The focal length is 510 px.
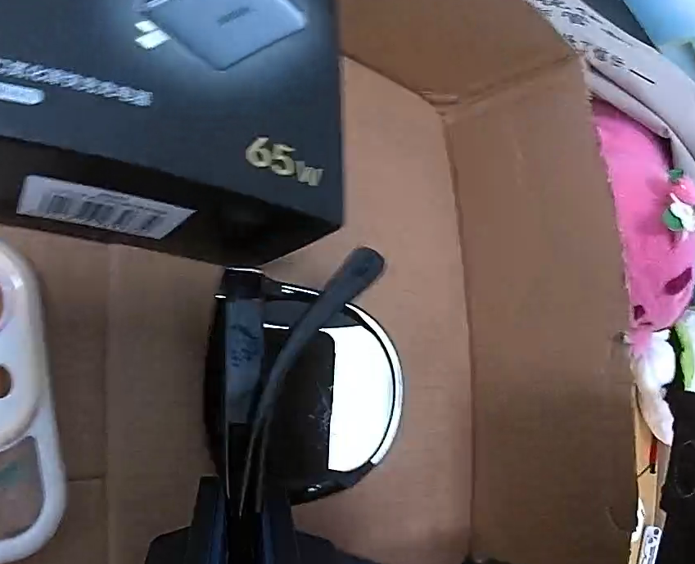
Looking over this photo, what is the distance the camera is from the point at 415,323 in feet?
0.658

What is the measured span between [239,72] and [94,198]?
0.043 meters

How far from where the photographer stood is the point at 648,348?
1.394 ft

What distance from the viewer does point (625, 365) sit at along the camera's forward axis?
182 mm

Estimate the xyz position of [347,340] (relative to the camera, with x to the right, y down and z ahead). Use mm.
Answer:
(0, 18, 159)

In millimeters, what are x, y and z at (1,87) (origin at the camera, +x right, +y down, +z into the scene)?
(-58, -38, 70)

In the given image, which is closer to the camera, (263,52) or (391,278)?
(263,52)

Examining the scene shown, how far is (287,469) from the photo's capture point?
0.134 meters

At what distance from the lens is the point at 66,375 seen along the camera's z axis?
0.105m

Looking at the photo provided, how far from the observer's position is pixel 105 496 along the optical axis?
0.342ft

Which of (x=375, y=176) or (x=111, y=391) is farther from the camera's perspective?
(x=375, y=176)

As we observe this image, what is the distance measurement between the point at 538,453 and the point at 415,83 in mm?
177

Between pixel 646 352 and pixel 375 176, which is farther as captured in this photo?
pixel 646 352

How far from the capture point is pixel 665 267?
31.1cm

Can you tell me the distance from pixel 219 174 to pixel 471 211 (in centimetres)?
17.1

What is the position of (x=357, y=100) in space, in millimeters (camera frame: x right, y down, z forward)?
(7, -77, 206)

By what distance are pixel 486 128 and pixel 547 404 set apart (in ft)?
0.443

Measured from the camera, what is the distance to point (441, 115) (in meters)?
0.254

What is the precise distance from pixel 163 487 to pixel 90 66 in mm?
102

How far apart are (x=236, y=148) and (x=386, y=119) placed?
0.433ft

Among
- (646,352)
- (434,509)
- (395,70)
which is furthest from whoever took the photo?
(646,352)

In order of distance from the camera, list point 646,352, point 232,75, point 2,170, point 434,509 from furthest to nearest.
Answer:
1. point 646,352
2. point 434,509
3. point 232,75
4. point 2,170

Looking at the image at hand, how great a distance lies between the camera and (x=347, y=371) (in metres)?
0.156
